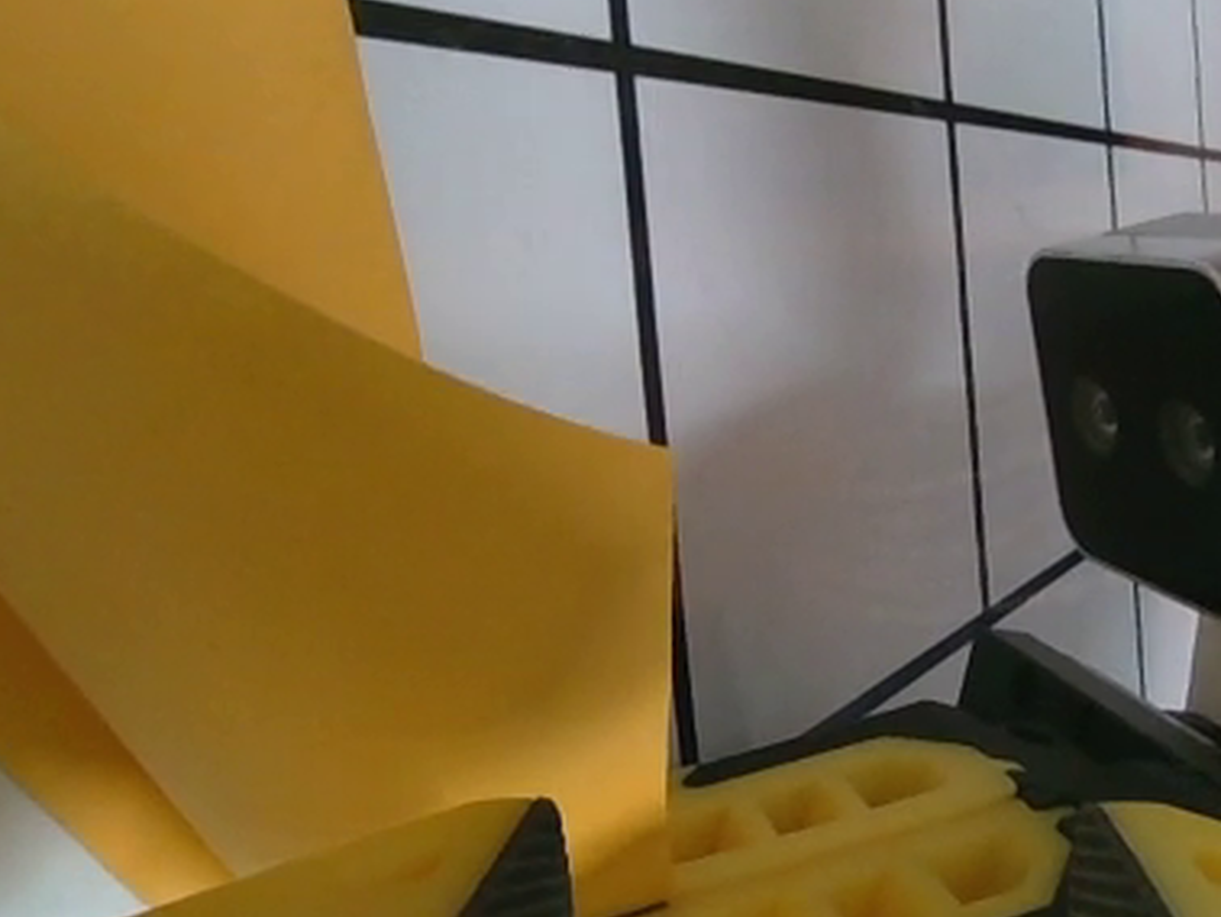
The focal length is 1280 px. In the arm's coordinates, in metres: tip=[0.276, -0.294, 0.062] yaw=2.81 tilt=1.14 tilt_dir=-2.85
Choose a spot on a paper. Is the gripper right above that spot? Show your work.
Paper: at (134, 356)
Where the gripper would land: (444, 802)
Error right in the image ≈ -0.029 m
Error up in the image ≈ 0.036 m
Image right, in the arm's axes = (cos(yaw), sin(yaw)) = (cos(2.81), sin(2.81)) = (-0.946, 0.326)
Image up, in the arm's axes = (-sin(yaw), cos(yaw)) = (-0.326, -0.946)
Move = error right * image right + error up * image up = -0.029 * (-0.946, 0.326) + 0.036 * (-0.326, -0.946) = (0.016, -0.044) m
Goal = tip + move = (0.276, -0.294) + (0.016, -0.044) = (0.292, -0.338) m
Length of the move = sqrt(0.016^2 + (-0.044)^2) = 0.047 m
Lined up (within 0.02 m)? 0.047 >= 0.02, so no
